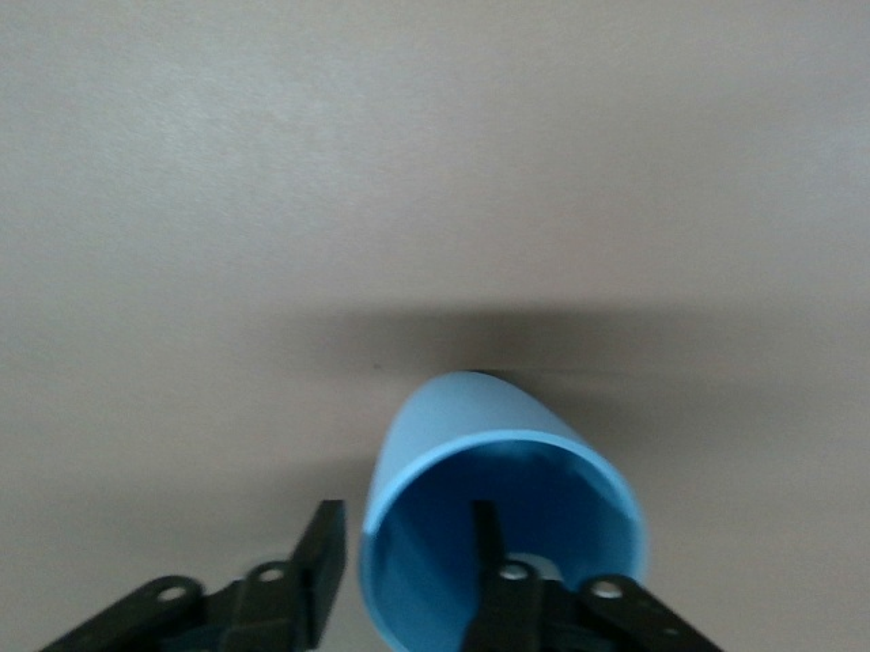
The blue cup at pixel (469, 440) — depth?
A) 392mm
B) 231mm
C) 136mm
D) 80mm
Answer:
C)
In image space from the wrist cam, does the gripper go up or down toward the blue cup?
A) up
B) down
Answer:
A)
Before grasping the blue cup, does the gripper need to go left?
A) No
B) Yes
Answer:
A)
